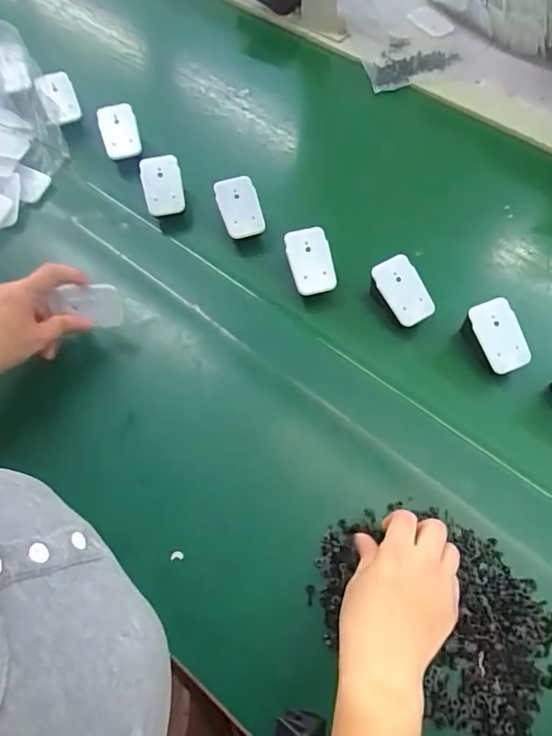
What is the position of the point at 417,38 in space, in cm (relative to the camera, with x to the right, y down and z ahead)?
(19.6, -45.8, 67.2)

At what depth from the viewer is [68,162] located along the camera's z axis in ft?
1.887

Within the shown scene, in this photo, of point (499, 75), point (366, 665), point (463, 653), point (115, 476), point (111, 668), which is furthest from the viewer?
point (499, 75)

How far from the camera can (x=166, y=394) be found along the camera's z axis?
491 millimetres

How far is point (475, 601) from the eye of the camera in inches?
15.33

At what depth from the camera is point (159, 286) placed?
1.712 ft

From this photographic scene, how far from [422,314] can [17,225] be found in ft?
1.433

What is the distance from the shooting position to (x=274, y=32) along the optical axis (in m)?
0.693

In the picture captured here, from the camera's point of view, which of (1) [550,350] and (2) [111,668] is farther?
(1) [550,350]

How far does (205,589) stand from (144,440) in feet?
0.501

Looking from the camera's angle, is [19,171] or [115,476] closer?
[115,476]

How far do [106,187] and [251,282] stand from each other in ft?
0.694

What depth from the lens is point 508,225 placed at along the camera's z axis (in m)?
0.770

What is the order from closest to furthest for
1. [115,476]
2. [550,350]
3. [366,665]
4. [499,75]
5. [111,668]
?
[111,668], [366,665], [115,476], [550,350], [499,75]

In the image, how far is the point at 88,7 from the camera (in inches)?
33.19

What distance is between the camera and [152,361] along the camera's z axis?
1.611 ft

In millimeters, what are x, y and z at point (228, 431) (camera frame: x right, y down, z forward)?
(-47, 64, 486)

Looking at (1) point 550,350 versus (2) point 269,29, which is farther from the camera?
(2) point 269,29

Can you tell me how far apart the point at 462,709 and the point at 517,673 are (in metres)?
0.050

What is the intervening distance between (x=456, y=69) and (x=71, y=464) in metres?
0.667

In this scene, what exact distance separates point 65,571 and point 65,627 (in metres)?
0.035

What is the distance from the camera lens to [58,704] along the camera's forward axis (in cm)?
21.3

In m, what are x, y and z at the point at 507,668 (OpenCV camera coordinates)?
(0.177, 0.229, 0.369)
